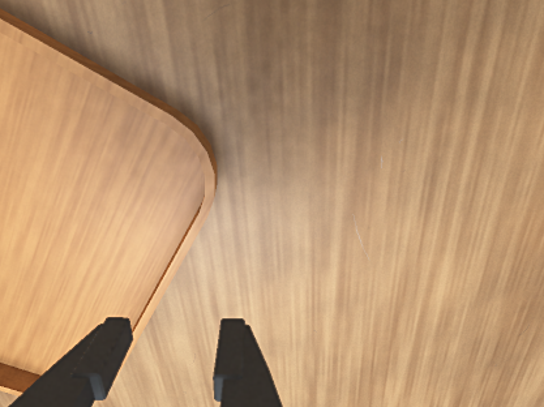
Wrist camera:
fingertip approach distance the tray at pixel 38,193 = 63 millimetres
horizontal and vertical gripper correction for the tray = left by 74 millimetres; up by 22 millimetres
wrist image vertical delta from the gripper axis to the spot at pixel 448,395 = down by 129 millimetres
